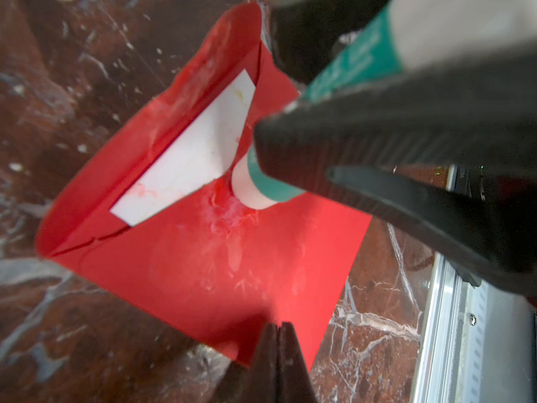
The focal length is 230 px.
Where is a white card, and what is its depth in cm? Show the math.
Position in the image: (199, 157)
Endpoints: (133, 226), (251, 102)
Size in pixels = √((251 - 133)² + (226 - 102)²) = 171 px
Real size ≈ 6.5 cm
Distance = focal length × real size / size in pixels = 230 × 6.5 / 171 = 8.7 cm
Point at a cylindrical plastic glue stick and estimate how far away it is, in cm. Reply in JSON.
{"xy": [418, 33], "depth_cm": 3.3}
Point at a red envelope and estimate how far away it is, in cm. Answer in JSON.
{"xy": [224, 267], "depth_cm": 8.9}
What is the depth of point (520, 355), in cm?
33.2
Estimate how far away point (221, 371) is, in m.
0.088
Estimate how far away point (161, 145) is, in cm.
7.9
